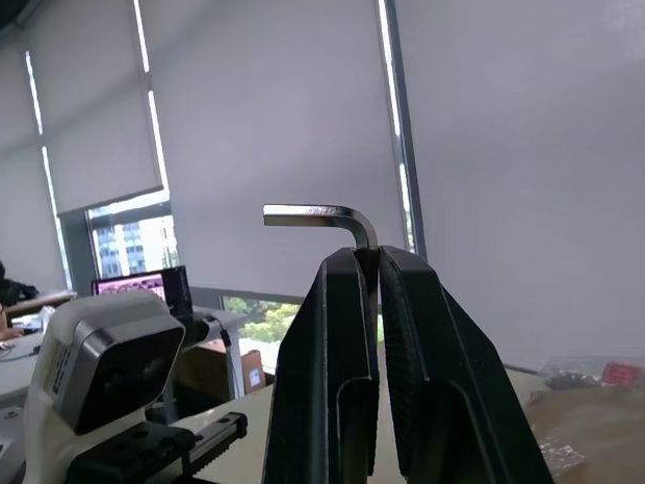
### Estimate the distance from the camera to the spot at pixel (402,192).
91.6 centimetres.

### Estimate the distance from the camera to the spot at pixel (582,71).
63.6 centimetres.

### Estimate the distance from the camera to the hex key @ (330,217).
10.2 centimetres.

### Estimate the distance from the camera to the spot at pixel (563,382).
49.3 centimetres.

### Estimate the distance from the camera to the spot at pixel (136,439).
15.3 centimetres.

